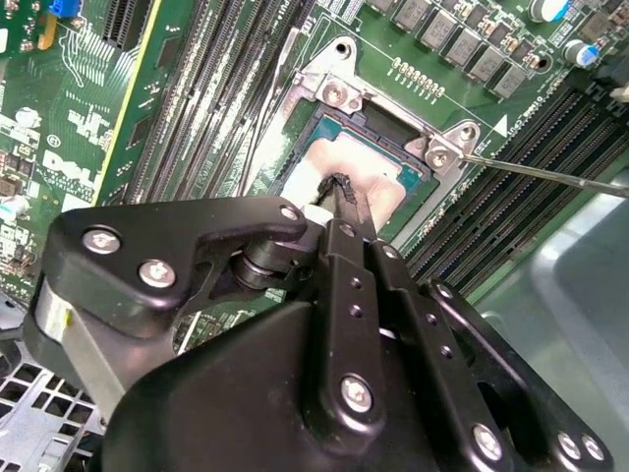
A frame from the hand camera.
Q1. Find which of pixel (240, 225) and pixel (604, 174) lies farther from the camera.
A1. pixel (604, 174)

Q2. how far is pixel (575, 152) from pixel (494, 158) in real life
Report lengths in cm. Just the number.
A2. 2.9

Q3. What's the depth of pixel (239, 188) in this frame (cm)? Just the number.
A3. 16.3

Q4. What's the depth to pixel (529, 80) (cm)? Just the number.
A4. 13.7

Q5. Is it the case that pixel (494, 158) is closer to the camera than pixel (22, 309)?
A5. Yes.

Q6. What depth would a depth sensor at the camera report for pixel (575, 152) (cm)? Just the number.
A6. 14.7

